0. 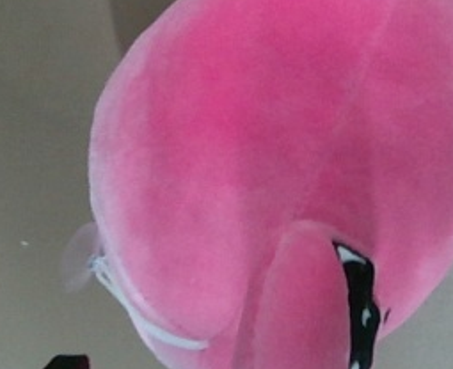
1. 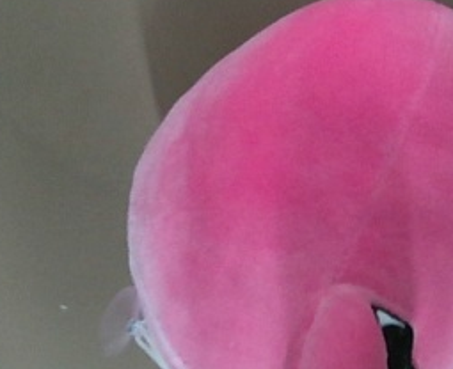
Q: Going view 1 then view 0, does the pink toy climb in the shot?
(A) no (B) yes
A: B
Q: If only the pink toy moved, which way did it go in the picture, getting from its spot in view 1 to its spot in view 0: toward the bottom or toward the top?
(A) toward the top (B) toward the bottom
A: A
